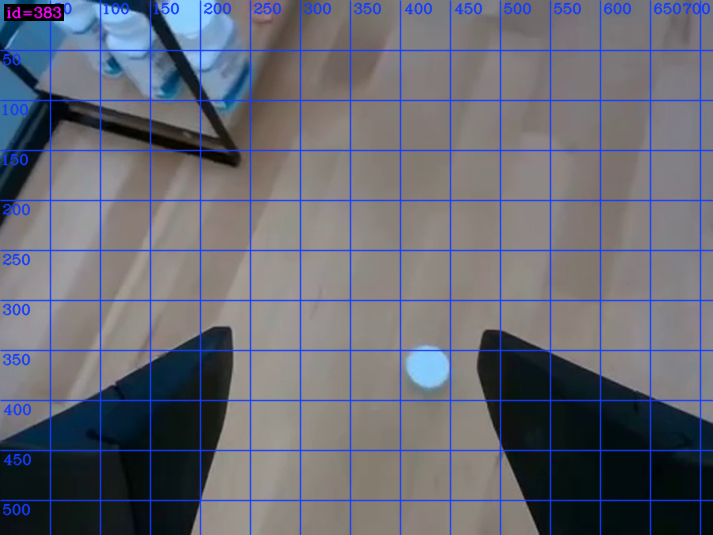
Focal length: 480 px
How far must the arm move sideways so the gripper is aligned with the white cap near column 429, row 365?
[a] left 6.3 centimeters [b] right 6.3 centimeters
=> b
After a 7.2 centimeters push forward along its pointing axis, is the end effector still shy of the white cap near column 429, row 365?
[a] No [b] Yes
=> b
